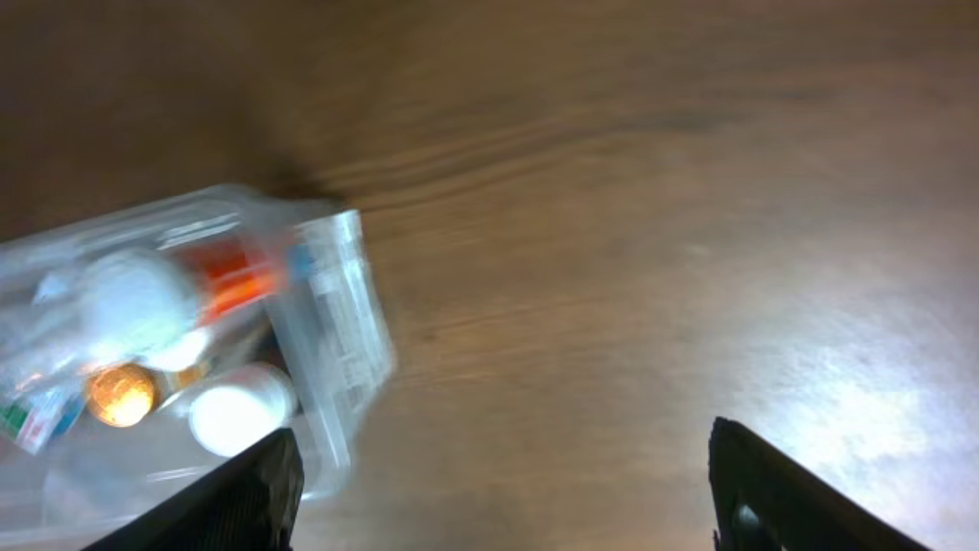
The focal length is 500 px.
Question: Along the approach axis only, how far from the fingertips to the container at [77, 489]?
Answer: 19.1 centimeters.

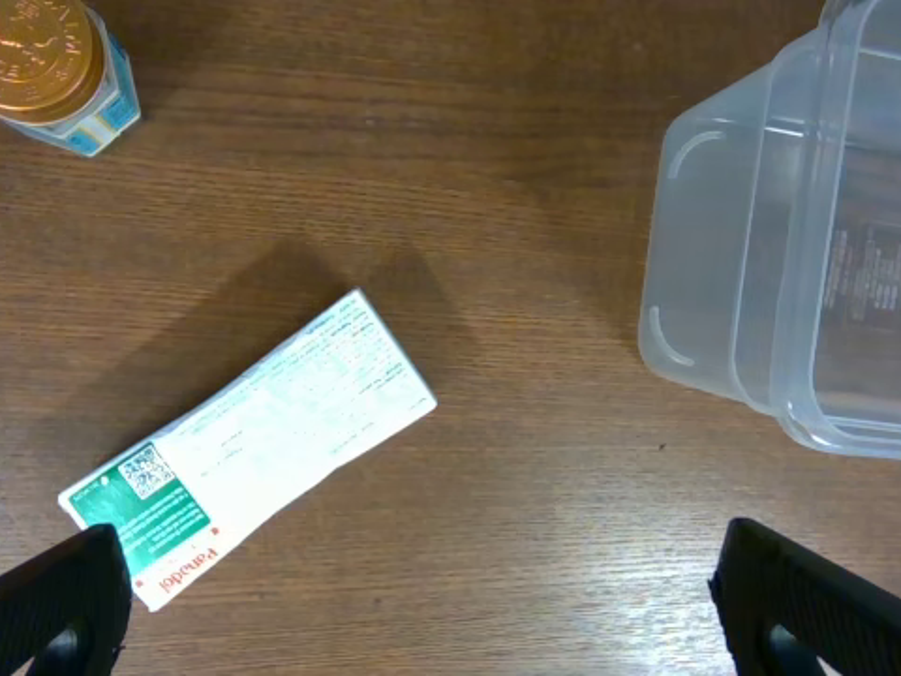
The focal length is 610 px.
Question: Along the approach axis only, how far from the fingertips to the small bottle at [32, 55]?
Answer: 11.0 centimeters.

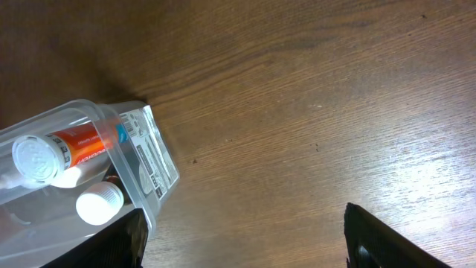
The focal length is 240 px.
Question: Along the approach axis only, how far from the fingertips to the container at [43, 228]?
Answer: 19.5 centimeters.

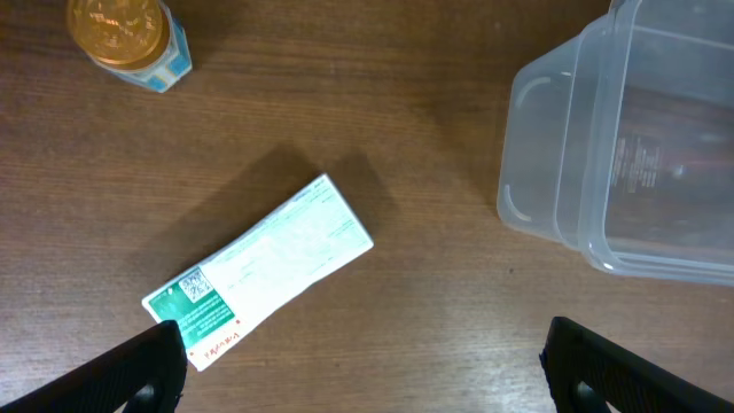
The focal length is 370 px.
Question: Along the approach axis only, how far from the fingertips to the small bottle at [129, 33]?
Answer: 10.9 centimeters.

